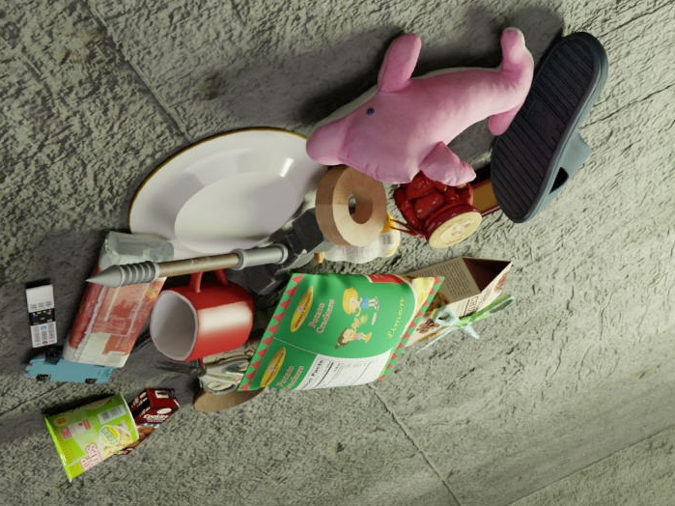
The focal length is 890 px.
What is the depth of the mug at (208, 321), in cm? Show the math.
Opposite edges: (149, 317), (253, 317)
Actual size: about 12.5 cm
Apparent size = 253 - 149 = 104 px
Depth = focal length * actual size / apparent size = 890 * 12.5 / 104 = 107.0 cm
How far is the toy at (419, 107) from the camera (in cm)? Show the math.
Opposite edges: (511, 28), (376, 180)
Actual size: about 21.1 cm
Apparent size = sqrt((511 - 376)^2 + (180 - 28)^2) = 203 px
Depth = focal length * actual size / apparent size = 890 * 21.1 / 203 = 92.5 cm
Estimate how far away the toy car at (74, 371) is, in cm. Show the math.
Opposite edges: (28, 362), (115, 368)
Actual size: about 10.9 cm
Apparent size = sqrt((115 - 28)^2 + (368 - 362)^2) = 87 px
Depth = focal length * actual size / apparent size = 890 * 10.9 / 87 = 111.5 cm
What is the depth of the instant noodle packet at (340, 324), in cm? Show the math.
Opposite edges: (238, 390), (440, 279)
Actual size: about 30.6 cm
Apparent size = sqrt((440 - 238)^2 + (390 - 279)^2) = 230 px
Depth = focal length * actual size / apparent size = 890 * 30.6 / 230 = 118.4 cm
